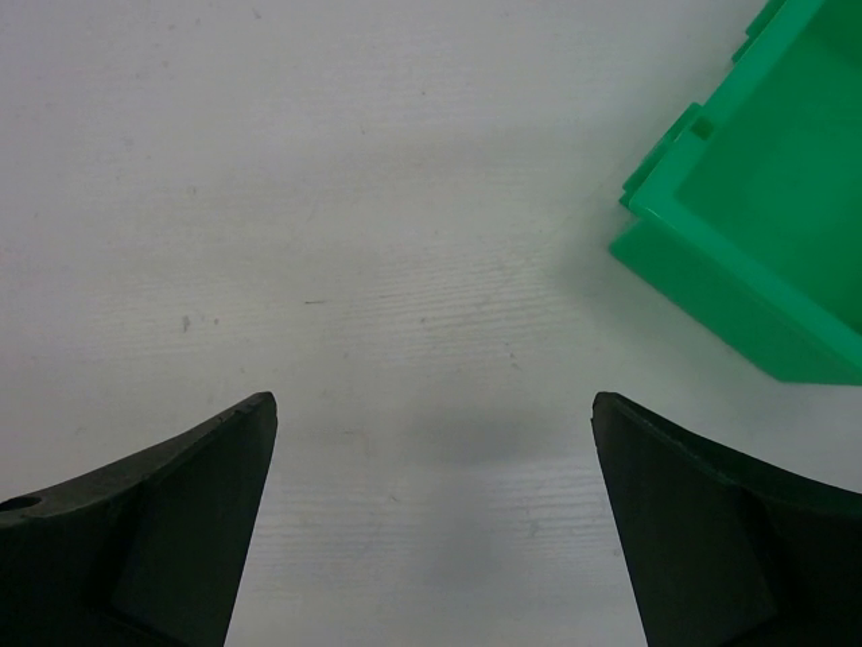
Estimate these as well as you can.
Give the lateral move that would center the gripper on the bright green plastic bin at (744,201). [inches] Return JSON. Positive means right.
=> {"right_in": 5.5}
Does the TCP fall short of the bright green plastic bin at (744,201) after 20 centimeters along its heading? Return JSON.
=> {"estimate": false}
